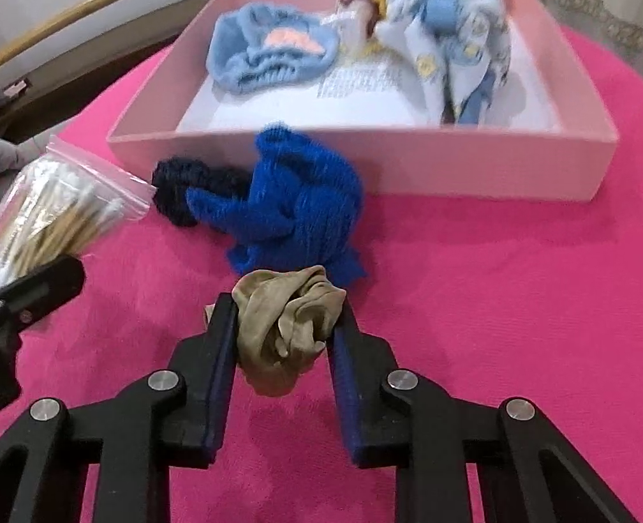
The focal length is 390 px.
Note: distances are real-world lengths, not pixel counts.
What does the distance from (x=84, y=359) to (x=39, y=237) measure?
8.8 centimetres

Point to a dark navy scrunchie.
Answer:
(188,184)

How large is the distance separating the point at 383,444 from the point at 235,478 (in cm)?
10.4

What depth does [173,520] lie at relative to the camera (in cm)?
13.4

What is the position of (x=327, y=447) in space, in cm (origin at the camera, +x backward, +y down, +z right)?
(-14.6, 7.5, 0.4)

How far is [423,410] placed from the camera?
0.235ft

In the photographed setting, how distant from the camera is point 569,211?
0.18 m

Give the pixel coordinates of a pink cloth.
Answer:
(539, 338)

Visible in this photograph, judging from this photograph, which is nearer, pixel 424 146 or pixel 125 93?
pixel 424 146

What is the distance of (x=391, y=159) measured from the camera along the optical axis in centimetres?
18.1

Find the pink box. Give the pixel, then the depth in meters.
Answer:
(411, 172), 0.187 meters

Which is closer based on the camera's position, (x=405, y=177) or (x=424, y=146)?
(x=424, y=146)

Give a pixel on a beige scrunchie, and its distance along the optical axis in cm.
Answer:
(290, 326), 9.8 cm

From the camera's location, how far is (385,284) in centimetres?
17.9

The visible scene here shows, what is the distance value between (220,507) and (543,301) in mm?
164

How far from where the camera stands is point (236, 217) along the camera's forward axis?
0.15m

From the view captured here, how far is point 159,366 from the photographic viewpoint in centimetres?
17.4

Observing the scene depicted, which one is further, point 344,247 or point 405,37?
point 405,37

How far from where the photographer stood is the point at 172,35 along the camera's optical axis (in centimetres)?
97.9

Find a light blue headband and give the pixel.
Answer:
(272, 51)

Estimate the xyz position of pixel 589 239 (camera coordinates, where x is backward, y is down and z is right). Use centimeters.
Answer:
(-16.8, -0.6, 13.8)
